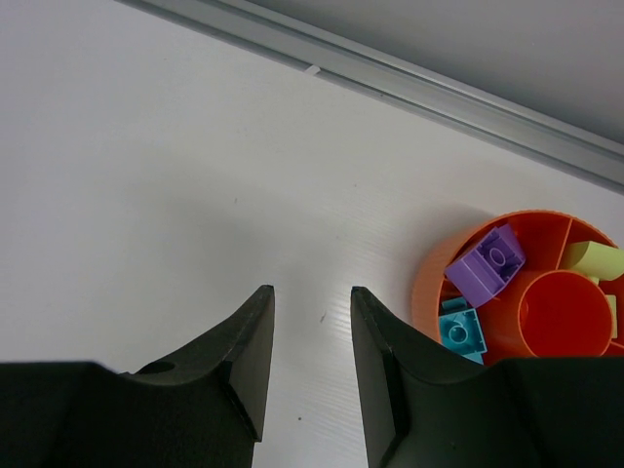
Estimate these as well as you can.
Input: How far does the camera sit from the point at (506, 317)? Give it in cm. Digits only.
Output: 24.9
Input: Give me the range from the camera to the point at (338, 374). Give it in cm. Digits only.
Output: 34.3
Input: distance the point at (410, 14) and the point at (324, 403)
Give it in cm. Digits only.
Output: 36.0
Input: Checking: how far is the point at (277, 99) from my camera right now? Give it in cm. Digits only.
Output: 36.9
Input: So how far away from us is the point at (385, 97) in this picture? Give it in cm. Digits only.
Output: 39.2
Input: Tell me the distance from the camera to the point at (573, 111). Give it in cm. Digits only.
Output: 38.7
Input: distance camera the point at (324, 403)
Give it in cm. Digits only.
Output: 34.0
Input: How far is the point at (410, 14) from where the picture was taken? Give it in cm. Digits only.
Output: 34.6
